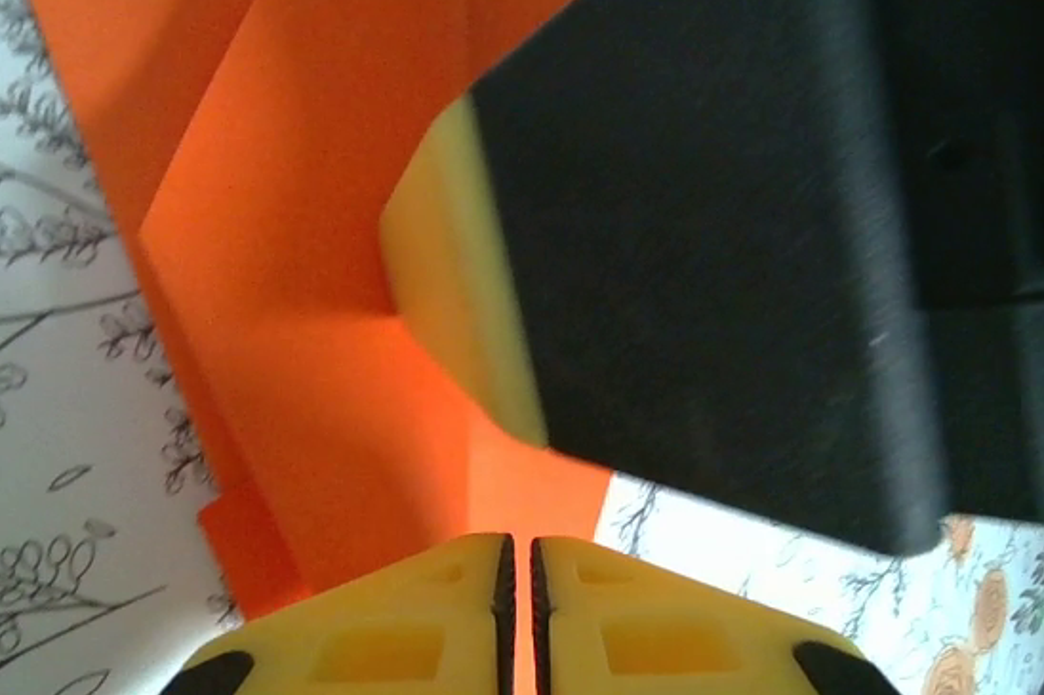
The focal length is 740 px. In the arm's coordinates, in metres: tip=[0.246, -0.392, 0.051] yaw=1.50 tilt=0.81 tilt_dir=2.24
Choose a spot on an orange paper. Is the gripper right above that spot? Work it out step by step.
Orange paper: pixel (332, 219)
Going straight down, the gripper lands at: (398, 520)
Offset right in the image ≈ -0.011 m
Offset up in the image ≈ 0.047 m
Image right, in the arm's axes = (cos(yaw), sin(yaw)) = (cos(1.50), sin(1.50)) = (0.071, 0.997)
Image up, in the arm's axes = (-sin(yaw), cos(yaw)) = (-0.997, 0.071)
Move = offset right · image right + offset up · image up = -0.011 · (0.071, 0.997) + 0.047 · (-0.997, 0.071) = (-0.048, -0.008) m
Goal = tip + move = (0.246, -0.392) + (-0.048, -0.008) = (0.198, -0.400) m
Length of the move = √((-0.048)² + (-0.008)²) = 0.049 m
Lined up (within 0.02 m)? 0.049 ≥ 0.02, so no
